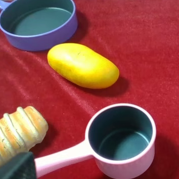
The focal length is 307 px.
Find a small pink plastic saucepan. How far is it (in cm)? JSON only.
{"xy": [122, 140], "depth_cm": 43.1}
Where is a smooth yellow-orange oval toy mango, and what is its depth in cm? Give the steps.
Pixel: (83, 65)
Edge pixels: (52, 48), (112, 84)
Size in the image = sqrt((112 - 52)^2 + (84 - 48)^2) = 70 px
Actual size ≈ 11.3 cm
Distance = focal length * actual size / size in the image = 307 * 11.3 / 70 = 49.6 cm
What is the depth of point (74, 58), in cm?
46.9
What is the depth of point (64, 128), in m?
0.453
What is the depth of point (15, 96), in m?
0.497
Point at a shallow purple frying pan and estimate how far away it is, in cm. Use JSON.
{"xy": [38, 20], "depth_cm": 62.0}
